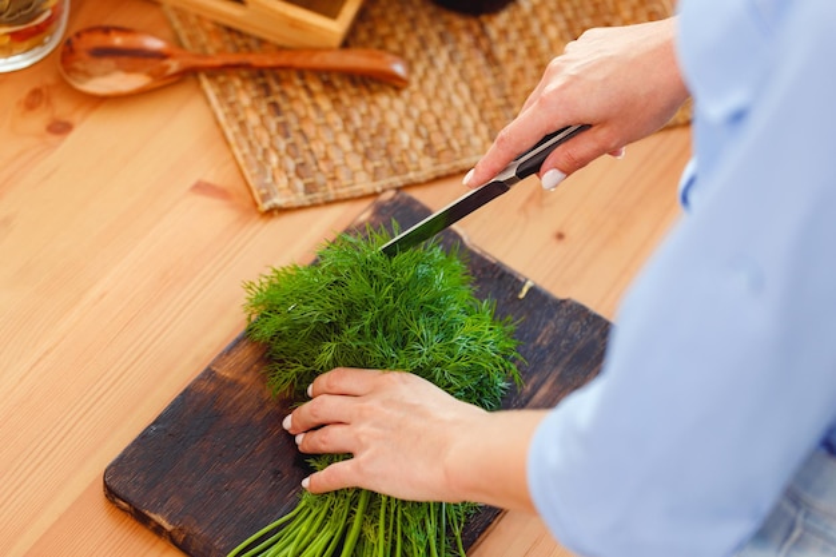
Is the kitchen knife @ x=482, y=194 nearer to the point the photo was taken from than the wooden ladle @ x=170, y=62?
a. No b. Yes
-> b. Yes
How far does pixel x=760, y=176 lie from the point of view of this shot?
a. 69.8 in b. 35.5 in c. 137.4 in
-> b. 35.5 in
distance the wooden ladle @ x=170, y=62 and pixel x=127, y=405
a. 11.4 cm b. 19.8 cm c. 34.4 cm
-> c. 34.4 cm
